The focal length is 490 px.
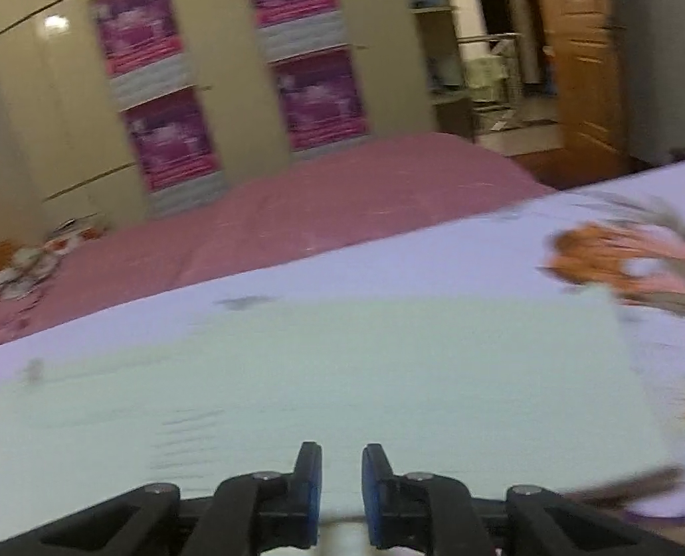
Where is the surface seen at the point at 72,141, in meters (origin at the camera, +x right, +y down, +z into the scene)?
(-1.395, -0.753, 2.241)

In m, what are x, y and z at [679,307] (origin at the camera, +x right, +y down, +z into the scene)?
(0.197, 0.011, 0.241)

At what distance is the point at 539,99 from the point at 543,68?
0.40 m

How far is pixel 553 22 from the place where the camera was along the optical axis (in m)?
2.91

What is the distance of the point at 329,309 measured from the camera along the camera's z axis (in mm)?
325

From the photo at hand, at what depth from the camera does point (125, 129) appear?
227.9 centimetres

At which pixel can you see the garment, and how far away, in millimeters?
(285, 378), 268 millimeters

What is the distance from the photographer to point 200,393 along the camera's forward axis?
0.899ft

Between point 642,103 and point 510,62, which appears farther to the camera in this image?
point 510,62

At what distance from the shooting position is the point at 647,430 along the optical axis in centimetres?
17.8

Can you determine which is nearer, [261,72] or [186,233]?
[186,233]

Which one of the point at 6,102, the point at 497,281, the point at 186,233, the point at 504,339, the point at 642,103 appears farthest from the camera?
the point at 642,103

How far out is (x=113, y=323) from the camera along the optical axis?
1.275 feet

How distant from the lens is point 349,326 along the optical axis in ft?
0.99

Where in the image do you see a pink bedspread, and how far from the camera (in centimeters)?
(325, 193), 151.4 centimeters

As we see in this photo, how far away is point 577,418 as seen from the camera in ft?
0.65

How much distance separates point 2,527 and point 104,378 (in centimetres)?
13.2

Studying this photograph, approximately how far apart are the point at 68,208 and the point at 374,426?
8.728ft

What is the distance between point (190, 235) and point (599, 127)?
2591 millimetres
